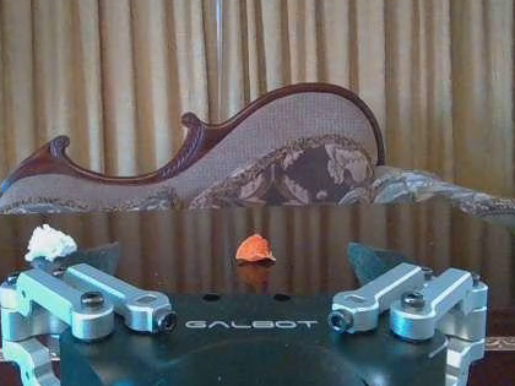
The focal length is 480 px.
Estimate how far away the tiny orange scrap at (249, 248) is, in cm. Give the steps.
True span ≈ 3.6 cm
Edge pixels: (238, 248), (269, 248)
Span in the image = 269 - 238 = 31 px
Depth = focal length * true span / span in the image = 480 * 3.6 / 31 = 55.7 cm
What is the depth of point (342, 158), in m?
1.75
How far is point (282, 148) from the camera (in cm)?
179.7
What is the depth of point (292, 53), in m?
2.57
